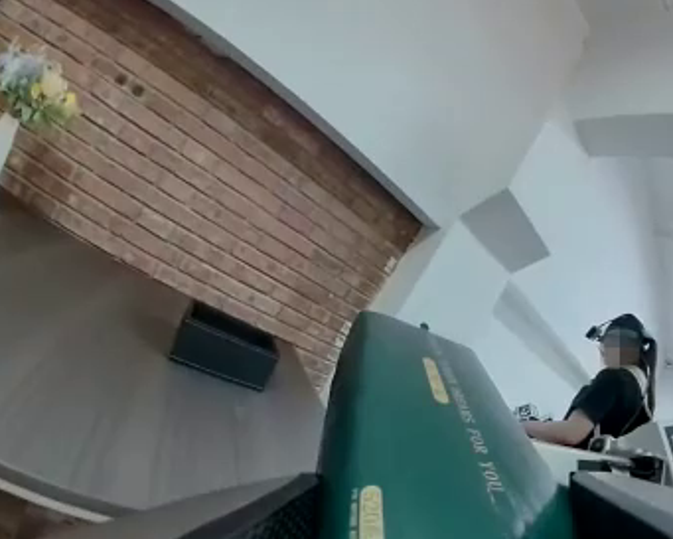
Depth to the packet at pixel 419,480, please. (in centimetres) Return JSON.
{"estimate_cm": 7.0}
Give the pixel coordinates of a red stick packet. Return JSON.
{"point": null}
